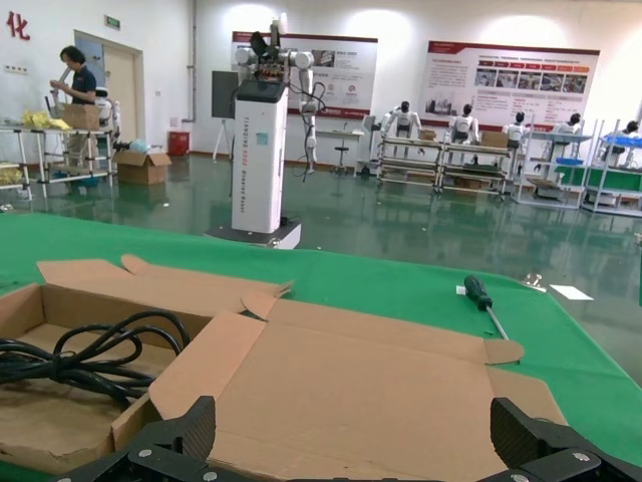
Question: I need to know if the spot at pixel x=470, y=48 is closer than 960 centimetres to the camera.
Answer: yes

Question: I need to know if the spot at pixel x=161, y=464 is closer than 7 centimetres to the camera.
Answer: no

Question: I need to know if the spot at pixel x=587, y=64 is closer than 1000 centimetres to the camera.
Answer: yes

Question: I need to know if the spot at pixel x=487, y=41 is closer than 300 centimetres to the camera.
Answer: no

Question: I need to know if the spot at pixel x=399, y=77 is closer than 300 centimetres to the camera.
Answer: no

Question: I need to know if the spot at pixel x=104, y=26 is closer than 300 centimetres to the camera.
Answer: no

